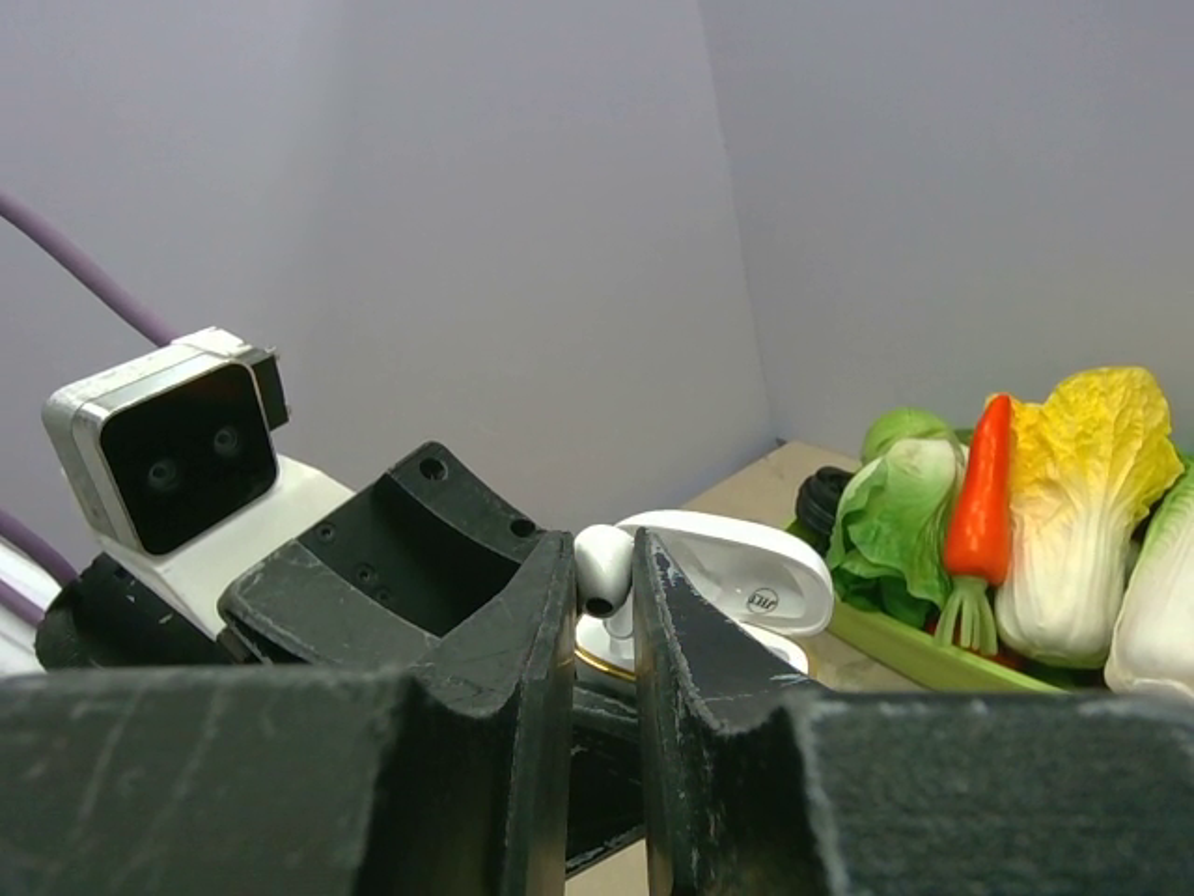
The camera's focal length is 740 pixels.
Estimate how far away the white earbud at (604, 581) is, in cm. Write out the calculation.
Real span ≈ 1.9 cm
Opposite edges: (604, 525), (604, 618)
Apparent span = 618 - 525 = 93 px
Depth = focal length * real span / apparent span = 740 * 1.9 / 93 = 15.1 cm
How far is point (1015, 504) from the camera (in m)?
0.52
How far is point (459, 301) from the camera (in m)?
0.76
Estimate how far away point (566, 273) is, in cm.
81.0
